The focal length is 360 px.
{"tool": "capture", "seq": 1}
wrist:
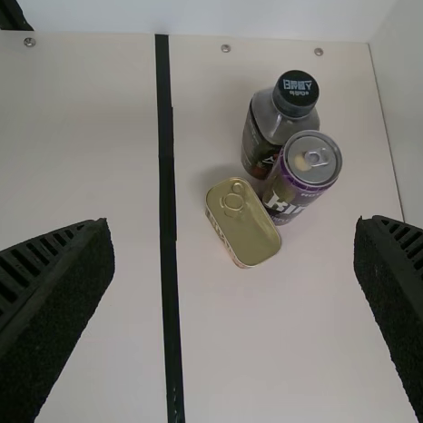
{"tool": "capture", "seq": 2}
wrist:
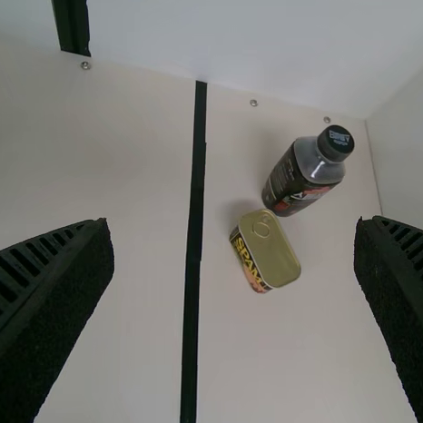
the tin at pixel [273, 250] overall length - 10 cm
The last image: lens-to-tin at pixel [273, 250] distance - 44 cm
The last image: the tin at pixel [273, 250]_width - 7 cm
